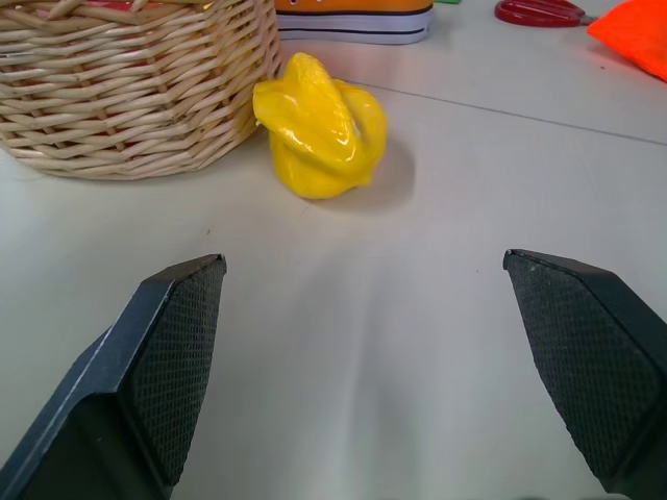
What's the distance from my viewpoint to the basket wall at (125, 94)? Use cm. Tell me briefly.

The basket wall at (125, 94) sits about 20.3 centimetres away.

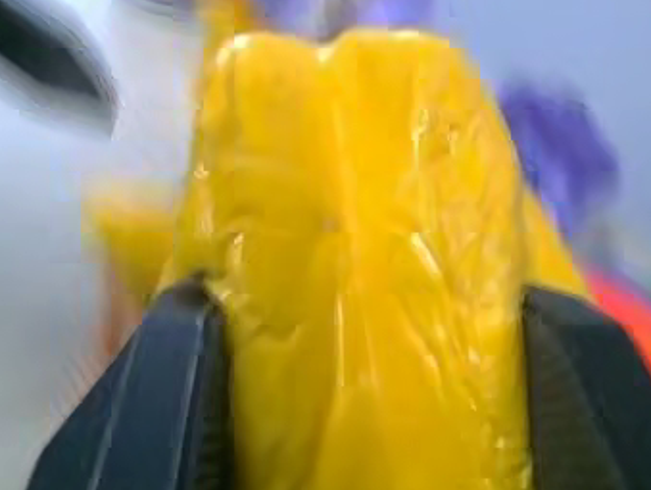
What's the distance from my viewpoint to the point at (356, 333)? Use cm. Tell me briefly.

The point at (356, 333) sits about 8.0 centimetres away.

